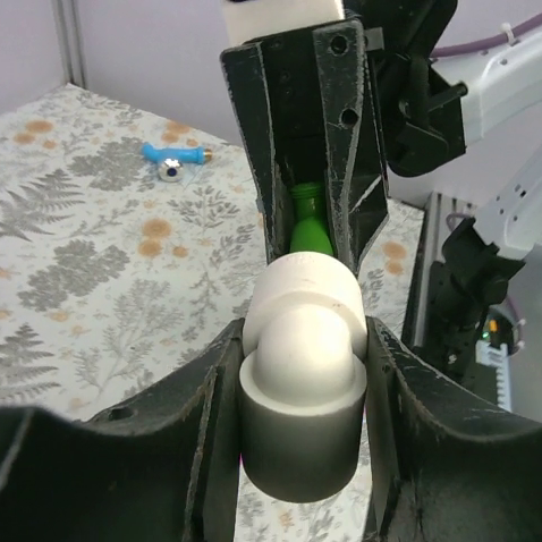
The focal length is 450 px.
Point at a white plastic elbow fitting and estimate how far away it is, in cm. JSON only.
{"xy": [303, 380], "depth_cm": 10.7}
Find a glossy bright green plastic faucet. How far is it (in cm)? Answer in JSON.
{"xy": [311, 235], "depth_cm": 19.5}
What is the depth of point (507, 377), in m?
0.573
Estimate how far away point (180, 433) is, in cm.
6.6
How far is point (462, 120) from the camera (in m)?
0.329
